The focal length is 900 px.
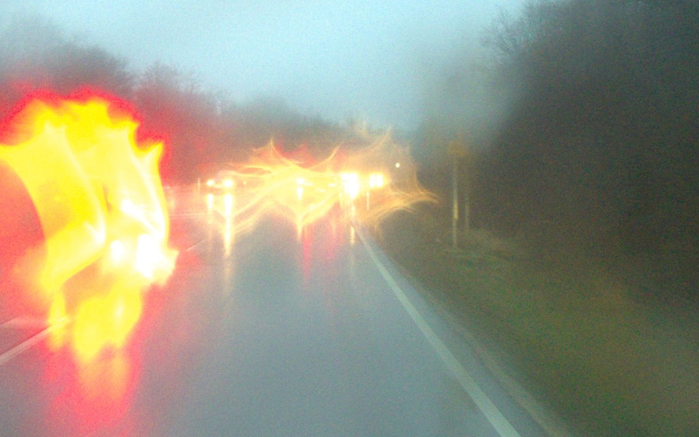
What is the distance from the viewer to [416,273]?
49.4ft

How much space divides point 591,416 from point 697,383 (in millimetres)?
988

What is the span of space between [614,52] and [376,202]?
77.6 ft

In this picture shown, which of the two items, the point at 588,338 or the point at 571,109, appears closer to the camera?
the point at 588,338

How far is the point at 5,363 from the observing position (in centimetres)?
715

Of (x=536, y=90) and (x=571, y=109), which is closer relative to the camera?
(x=571, y=109)

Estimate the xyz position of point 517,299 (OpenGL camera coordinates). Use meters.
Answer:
(2.09, -0.95, -11.36)

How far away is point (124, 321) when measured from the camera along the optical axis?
57.1ft

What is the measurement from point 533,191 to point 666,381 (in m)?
19.2

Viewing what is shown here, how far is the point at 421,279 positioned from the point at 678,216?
5988mm

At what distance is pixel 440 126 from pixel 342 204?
23.0 meters

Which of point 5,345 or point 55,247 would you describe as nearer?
point 5,345

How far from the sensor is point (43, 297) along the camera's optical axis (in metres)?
17.1

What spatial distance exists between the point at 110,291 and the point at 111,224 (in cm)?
125

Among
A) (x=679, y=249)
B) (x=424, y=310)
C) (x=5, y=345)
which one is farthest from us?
(x=679, y=249)

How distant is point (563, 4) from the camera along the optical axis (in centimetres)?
2599

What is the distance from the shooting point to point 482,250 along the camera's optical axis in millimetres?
21445

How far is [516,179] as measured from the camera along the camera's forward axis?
28.3 metres

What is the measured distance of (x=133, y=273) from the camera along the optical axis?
17452mm

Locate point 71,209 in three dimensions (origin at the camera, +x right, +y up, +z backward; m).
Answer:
(-5.42, 0.17, -17.29)

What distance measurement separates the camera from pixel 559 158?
816 inches

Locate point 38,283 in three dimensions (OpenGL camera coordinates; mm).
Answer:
(-6085, -1210, -17368)

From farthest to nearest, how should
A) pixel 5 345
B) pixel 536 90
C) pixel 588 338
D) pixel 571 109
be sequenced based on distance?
pixel 536 90, pixel 571 109, pixel 588 338, pixel 5 345
